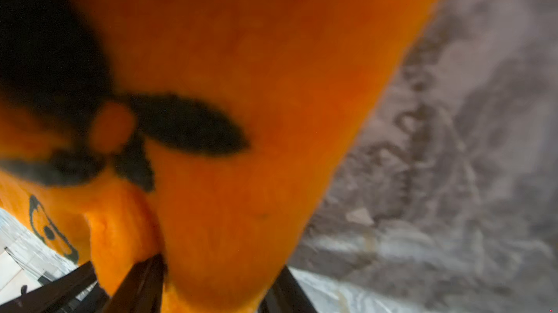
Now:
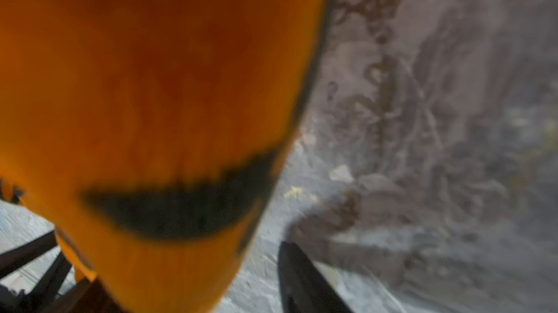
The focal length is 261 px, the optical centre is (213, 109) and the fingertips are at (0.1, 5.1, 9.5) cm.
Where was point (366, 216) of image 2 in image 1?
[385, 258]
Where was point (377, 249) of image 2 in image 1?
[395, 289]
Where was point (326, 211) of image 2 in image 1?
[340, 248]
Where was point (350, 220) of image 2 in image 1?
[367, 259]
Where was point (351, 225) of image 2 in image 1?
[368, 264]
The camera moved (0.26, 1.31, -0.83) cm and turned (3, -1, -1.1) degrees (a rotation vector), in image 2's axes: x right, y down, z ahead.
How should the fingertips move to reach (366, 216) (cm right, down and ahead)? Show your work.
Same point in image 1: (385, 258)
Lens distortion: small
With the camera's turn undone = (385, 258) rotated by (-3, 1, 1.1) degrees = (394, 282)
Parallax in y = 282 − 216 = 66 px
Pixels from centre = 282 − 109 = 173 px
Depth = (focal length × move down − pixels from centre × move ahead) ÷ parallax = (261 × 1.31 − 173 × (-0.83)) ÷ 66 = (341.91 − (-143.59)) ÷ 66 = 485.5 ÷ 66 = 7.4 cm
Right of the camera ≈ 4.3 cm
Down from the camera ≈ 2.8 cm
Offset = (right, down, depth) − fingertips = (4.3, 2.8, 7.4) − (0.1, 5.1, 9.5) = (4.2, -2.3, -2.1) cm
Between the fingers? no
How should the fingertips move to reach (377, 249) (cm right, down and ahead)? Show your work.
Same point in image 1: (395, 289)
Lens distortion: small
With the camera's turn undone = (395, 289) rotated by (-3, 1, 1.1) degrees = (405, 316)
Parallax in y = 316 − 249 = 67 px
Pixels from centre = 316 − 109 = 207 px
Depth = (focal length × move down − pixels from centre × move ahead) ÷ parallax = (261 × 1.31 − 207 × (-0.83)) ÷ 67 = (341.91 − (-171.81)) ÷ 67 = 513.72 ÷ 67 = 7.7 cm
Right of the camera ≈ 4.8 cm
Down from the camera ≈ 3.9 cm
Offset = (right, down, depth) − fingertips = (4.8, 3.9, 7.7) − (0.1, 5.1, 9.5) = (4.7, -1.2, -1.8) cm
Between the fingers? no
